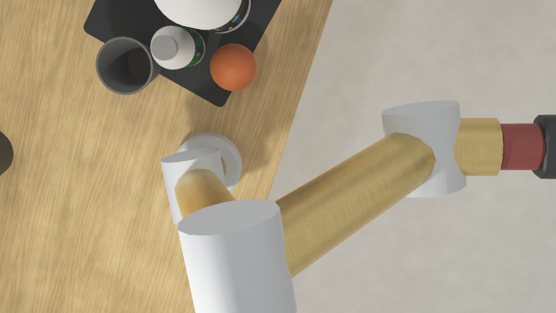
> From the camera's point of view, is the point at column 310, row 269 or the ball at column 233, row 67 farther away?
the point at column 310, row 269
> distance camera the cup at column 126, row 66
around 75.7 centimeters
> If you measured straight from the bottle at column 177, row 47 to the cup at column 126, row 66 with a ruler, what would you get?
around 17.3 centimeters
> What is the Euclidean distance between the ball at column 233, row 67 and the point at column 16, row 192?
around 40.9 centimeters
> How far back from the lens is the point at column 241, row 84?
around 71.7 centimeters
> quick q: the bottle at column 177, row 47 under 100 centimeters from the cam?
yep
